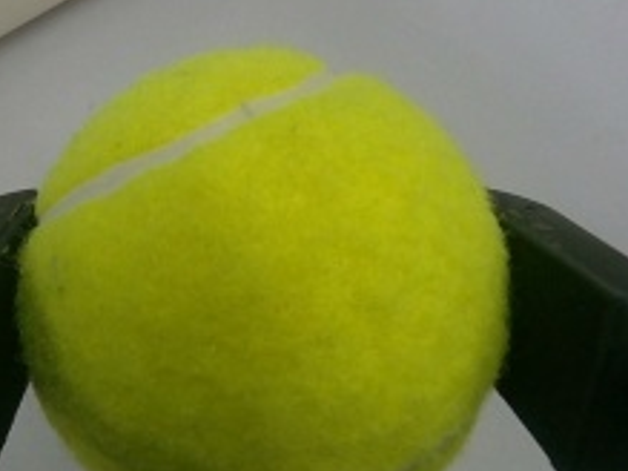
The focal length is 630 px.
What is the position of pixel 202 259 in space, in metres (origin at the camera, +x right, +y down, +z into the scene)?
(-0.013, 0.003, 0.069)

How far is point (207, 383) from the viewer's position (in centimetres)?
6.9

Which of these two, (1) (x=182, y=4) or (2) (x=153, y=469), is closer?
(2) (x=153, y=469)

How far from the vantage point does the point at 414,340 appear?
0.244 ft

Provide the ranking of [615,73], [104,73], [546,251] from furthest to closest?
1. [615,73]
2. [104,73]
3. [546,251]

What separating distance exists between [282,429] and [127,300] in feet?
0.07

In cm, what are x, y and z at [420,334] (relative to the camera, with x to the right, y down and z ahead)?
(1.2, 1.1, 7.5)

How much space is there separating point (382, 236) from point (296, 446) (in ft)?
0.08

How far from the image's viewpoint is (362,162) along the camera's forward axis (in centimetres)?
7.6

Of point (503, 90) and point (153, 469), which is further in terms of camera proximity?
point (503, 90)

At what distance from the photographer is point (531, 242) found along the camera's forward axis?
0.09 m

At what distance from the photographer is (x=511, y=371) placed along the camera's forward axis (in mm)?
97

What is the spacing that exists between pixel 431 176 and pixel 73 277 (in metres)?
0.05

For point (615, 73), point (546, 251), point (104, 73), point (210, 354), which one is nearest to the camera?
point (210, 354)

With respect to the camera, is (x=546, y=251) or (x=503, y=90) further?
(x=503, y=90)

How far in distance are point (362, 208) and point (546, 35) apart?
0.16 m

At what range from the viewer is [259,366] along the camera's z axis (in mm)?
69

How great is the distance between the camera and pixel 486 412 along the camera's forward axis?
165 mm

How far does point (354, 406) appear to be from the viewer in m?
0.07

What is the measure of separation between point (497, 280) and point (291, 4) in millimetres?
144

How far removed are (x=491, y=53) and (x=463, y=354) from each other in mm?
148

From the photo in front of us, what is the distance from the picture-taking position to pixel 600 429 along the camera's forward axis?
0.08 metres

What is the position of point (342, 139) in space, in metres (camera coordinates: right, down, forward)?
(0.003, -0.011, 0.077)
